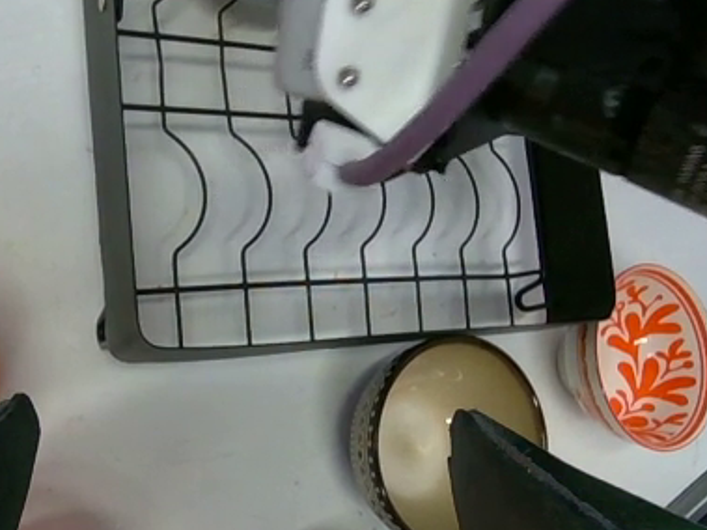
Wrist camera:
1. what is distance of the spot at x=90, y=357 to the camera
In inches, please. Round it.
13 in
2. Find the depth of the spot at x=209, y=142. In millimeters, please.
376 mm
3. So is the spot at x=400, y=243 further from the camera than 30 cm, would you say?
yes
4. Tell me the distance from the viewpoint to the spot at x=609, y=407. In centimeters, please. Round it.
45 cm
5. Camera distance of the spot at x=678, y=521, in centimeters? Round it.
9 cm
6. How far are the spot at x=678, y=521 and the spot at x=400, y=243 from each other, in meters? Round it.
0.33 m
